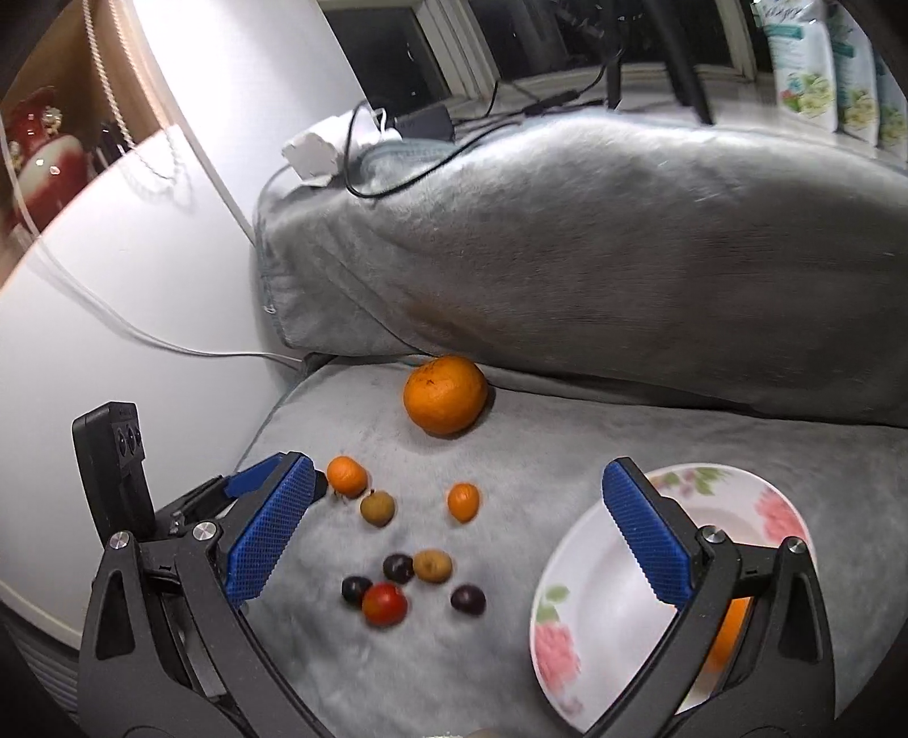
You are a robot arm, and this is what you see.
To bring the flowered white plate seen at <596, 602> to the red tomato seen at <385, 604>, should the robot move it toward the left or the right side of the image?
left
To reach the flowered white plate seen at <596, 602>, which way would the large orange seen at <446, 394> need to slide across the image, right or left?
right
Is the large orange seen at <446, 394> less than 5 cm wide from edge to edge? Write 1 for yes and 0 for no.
0
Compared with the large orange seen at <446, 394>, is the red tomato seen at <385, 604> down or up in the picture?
down
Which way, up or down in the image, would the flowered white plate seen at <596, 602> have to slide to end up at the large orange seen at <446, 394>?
up
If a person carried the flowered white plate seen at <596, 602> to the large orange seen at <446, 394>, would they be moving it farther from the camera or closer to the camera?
farther
